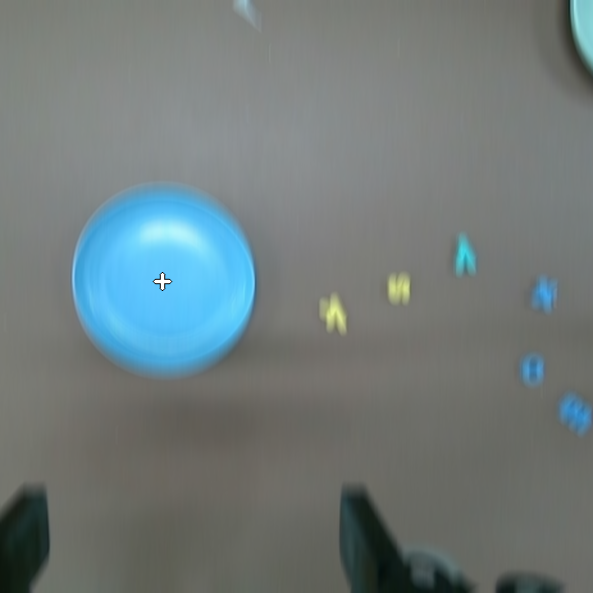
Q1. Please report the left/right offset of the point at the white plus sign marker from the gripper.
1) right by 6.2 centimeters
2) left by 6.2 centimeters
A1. 2)

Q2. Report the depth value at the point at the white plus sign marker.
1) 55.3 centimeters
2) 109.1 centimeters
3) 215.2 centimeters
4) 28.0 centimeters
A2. 1)

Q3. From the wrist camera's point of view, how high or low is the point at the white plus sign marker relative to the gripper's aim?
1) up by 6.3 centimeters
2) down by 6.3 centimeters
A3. 1)

